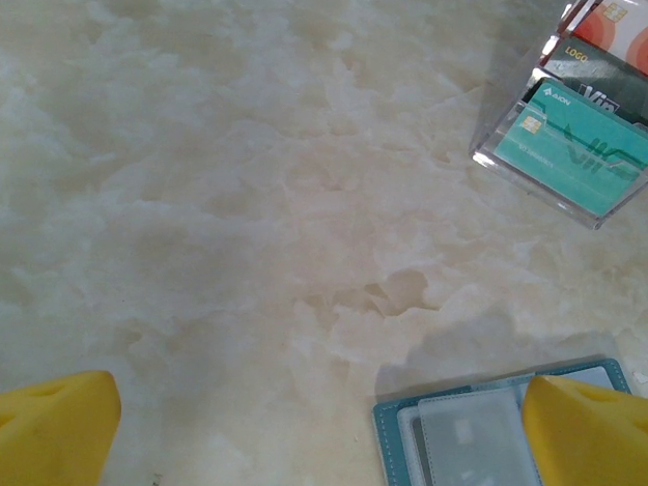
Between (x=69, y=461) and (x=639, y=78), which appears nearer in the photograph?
(x=69, y=461)

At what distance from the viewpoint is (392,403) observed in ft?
0.682

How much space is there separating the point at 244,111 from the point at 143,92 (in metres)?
0.065

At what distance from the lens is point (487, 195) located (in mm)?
285

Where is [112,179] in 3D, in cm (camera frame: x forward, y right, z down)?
(23.1, -12.1, -3.6)

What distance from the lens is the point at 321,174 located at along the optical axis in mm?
263

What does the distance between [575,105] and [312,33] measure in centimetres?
19.4

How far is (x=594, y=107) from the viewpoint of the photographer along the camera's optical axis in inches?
10.52

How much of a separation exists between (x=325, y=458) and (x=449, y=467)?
0.061 m

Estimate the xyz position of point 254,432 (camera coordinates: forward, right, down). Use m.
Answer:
(0.194, -0.033, 0.091)

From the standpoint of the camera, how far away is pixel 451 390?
22.0 cm

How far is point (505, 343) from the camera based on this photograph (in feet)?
0.791

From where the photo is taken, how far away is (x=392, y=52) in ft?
1.068

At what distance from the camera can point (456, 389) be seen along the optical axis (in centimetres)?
22.1

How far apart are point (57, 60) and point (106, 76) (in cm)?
3.1

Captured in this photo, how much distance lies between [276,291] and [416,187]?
12.0cm

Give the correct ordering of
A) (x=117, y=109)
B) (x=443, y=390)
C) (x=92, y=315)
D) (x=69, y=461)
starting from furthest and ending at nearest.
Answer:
(x=117, y=109), (x=443, y=390), (x=92, y=315), (x=69, y=461)

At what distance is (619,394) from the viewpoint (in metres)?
0.081

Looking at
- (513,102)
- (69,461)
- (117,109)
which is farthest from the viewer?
(513,102)

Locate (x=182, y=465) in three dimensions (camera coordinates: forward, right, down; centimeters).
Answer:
(18.2, -6.4, 10.1)

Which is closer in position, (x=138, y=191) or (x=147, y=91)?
(x=138, y=191)

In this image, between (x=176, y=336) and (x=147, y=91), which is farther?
(x=147, y=91)

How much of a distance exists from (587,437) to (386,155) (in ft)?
0.747
